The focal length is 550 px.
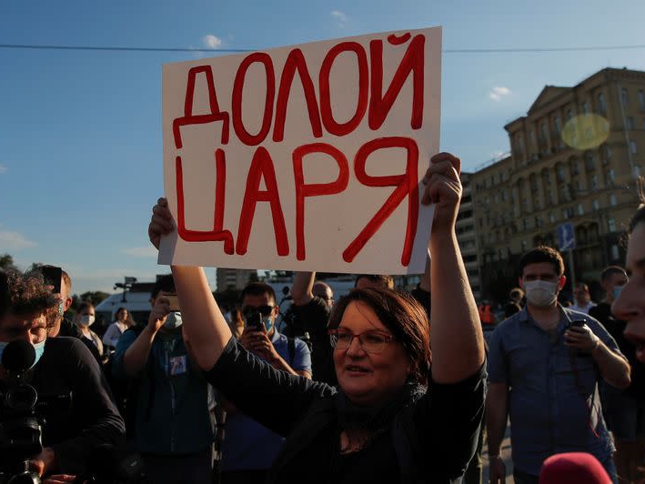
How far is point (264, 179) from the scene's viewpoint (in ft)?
6.69

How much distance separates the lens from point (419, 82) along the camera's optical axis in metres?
1.79

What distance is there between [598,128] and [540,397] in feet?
202

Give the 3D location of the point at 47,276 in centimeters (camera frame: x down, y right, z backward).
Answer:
(21, -167, -331)

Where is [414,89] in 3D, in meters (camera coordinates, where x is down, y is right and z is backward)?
(-0.50, 0.30, -1.79)

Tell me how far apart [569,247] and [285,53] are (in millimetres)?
16192

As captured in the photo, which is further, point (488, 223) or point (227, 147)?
point (488, 223)

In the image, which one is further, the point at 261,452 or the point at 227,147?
the point at 261,452

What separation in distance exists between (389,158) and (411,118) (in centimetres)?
14

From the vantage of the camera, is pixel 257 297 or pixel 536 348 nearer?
pixel 536 348

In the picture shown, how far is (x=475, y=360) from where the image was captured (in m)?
1.46

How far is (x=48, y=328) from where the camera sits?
2.45 metres

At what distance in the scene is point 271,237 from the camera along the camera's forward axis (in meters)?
1.97

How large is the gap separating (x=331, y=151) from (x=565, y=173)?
219 ft

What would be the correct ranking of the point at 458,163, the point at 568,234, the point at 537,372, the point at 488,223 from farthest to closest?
the point at 488,223 > the point at 568,234 > the point at 537,372 > the point at 458,163

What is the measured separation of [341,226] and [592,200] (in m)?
62.7

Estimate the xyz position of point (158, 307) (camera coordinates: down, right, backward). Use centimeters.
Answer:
(42, -105, -349)

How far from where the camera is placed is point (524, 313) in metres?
3.48

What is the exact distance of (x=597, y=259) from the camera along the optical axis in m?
57.2

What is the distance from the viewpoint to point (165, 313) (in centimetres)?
347

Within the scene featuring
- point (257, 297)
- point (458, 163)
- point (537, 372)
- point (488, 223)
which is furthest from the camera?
point (488, 223)

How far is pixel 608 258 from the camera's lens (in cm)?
5344

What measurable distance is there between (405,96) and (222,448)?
2.58 m
